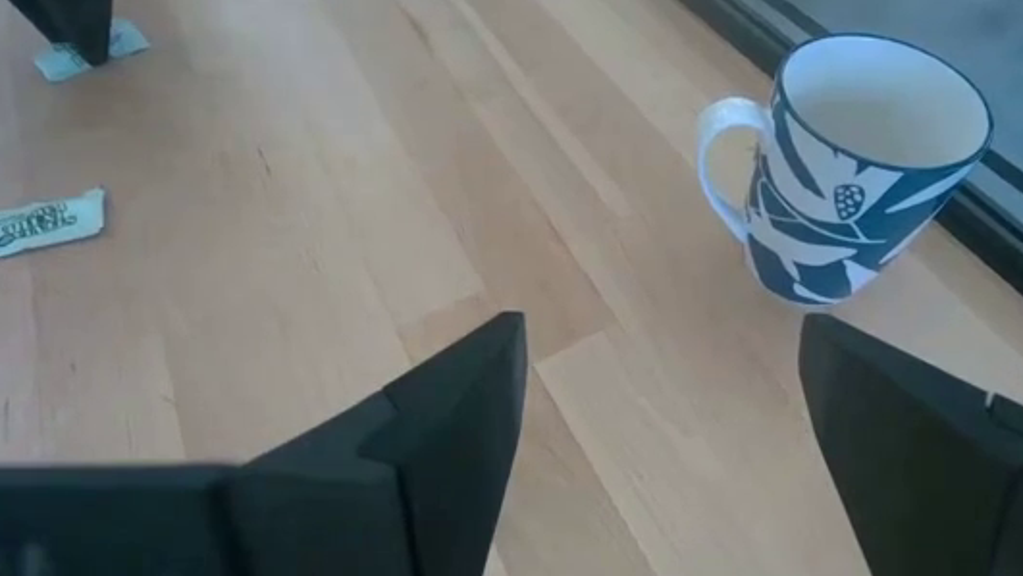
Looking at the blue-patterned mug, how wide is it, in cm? 12.0 centimeters
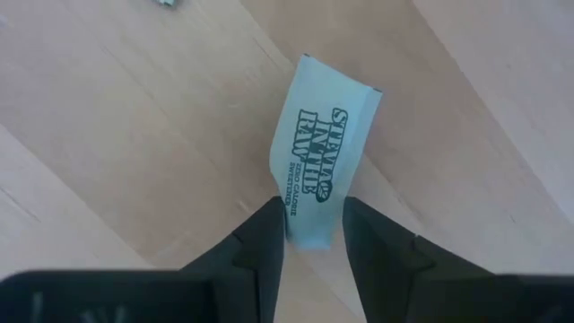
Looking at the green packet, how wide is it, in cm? 2.9 centimeters
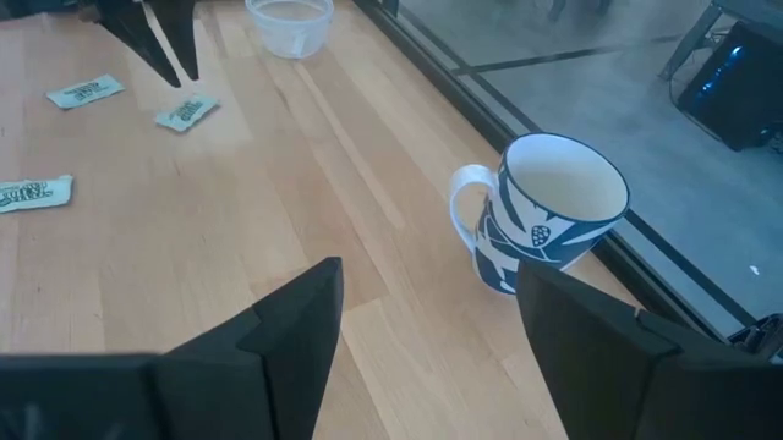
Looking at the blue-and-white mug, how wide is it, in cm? 11.8 centimeters
